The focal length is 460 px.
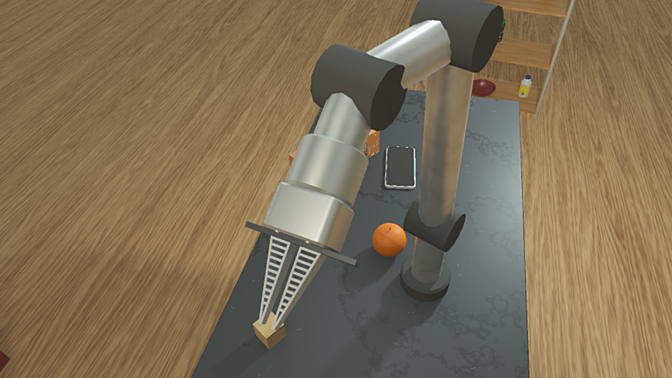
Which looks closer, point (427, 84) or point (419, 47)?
point (419, 47)

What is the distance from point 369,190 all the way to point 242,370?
471 mm

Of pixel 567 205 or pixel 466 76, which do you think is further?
pixel 567 205

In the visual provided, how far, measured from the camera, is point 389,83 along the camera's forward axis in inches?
17.83

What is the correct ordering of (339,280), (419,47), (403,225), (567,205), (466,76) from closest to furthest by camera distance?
(419,47) → (466,76) → (403,225) → (339,280) → (567,205)

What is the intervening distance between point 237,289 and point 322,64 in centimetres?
54.4

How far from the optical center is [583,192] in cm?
223.8

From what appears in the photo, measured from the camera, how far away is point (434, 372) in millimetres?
751

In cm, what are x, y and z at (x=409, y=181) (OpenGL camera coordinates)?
(16.8, 1.8, -105.9)

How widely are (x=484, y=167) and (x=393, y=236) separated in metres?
0.352

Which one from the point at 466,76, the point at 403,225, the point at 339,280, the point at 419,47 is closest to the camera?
the point at 419,47

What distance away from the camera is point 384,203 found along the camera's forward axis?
1023 millimetres

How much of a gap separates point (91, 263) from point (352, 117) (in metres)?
1.957

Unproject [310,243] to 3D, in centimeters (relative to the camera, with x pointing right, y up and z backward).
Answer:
(-2.4, -5.0, -43.1)

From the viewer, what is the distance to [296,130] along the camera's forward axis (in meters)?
2.663

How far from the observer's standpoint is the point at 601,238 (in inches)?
80.05

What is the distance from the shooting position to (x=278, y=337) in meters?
0.791

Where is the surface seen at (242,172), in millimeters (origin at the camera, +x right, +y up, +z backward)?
(-487, 88, -2425)

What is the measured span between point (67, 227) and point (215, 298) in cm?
87.7

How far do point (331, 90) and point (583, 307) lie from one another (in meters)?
1.736

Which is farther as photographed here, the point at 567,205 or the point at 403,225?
the point at 567,205

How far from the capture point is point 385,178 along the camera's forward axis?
1.071 meters

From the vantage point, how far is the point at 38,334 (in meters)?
1.795
